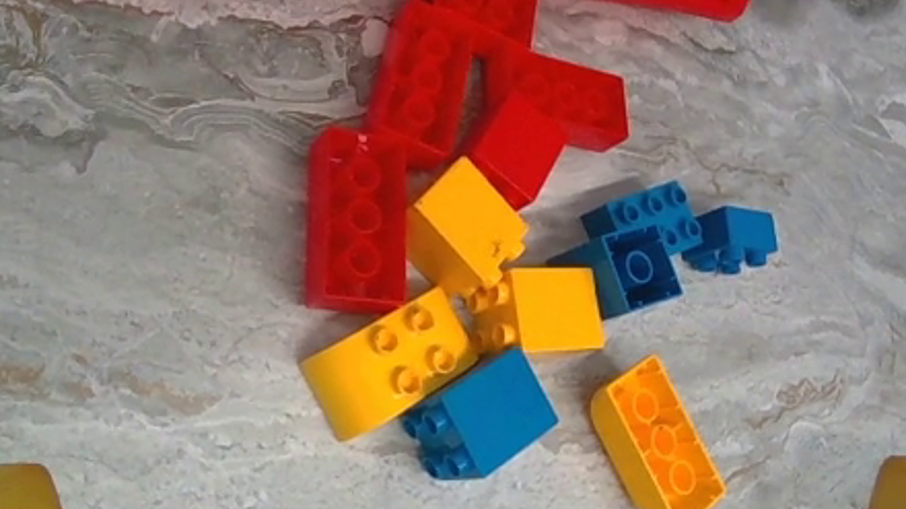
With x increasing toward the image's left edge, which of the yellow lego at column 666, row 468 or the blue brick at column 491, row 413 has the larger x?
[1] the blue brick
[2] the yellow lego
[1]

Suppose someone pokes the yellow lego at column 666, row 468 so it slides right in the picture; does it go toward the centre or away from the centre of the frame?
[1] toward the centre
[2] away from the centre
[2]

